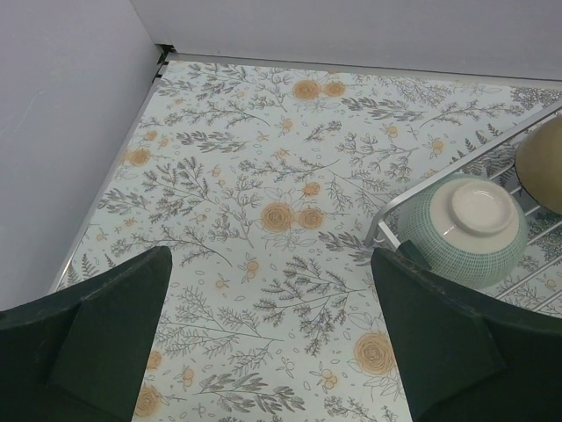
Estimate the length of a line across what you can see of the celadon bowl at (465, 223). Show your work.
Real span ~ 9.4 cm
Edges: (426, 190), (510, 270)
Span in the image = sqrt((510 - 426)**2 + (270 - 190)**2) = 116 px
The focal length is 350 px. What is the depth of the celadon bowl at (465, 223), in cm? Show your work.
Distance from the camera = focal length * real span / span in the image = 350 * 9.4 / 116 = 28.4 cm
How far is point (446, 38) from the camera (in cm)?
45.2
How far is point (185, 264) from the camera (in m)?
0.408
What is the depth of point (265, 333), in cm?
36.2
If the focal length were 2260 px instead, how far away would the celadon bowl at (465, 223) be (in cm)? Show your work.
Distance from the camera = focal length * real span / span in the image = 2260 * 9.4 / 116 = 183.1 cm
